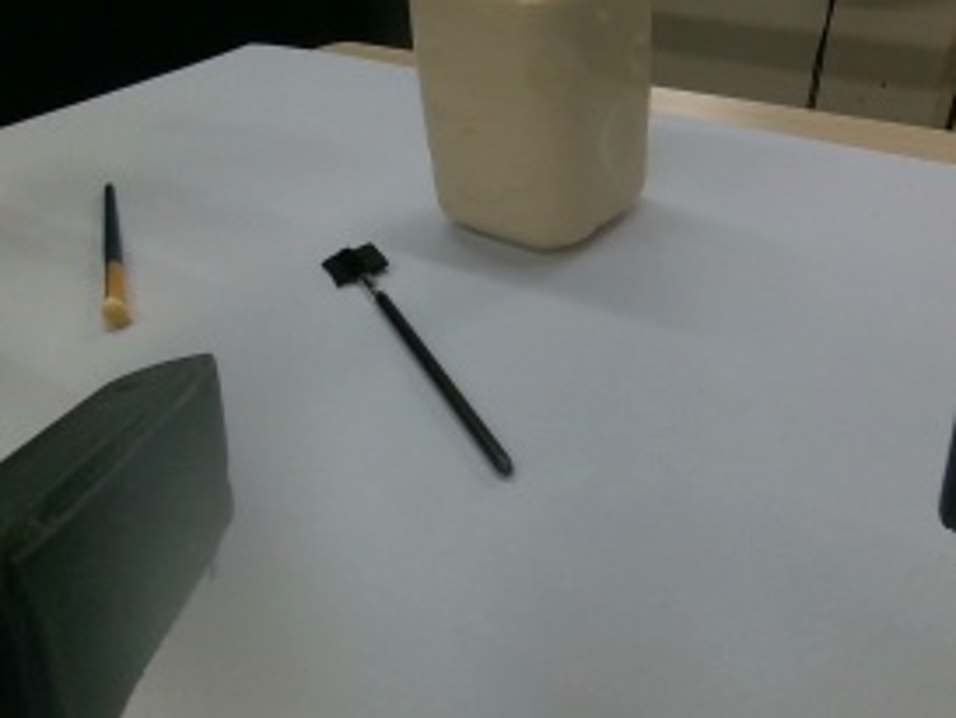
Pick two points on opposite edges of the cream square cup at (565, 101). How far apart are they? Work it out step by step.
Actual size: about 9.9 cm
Edge pixels: (421, 101), (649, 101)
Size in pixels = 649 - 421 = 228 px
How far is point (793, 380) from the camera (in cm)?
26.1
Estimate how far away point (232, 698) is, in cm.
18.1
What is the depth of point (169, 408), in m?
0.079
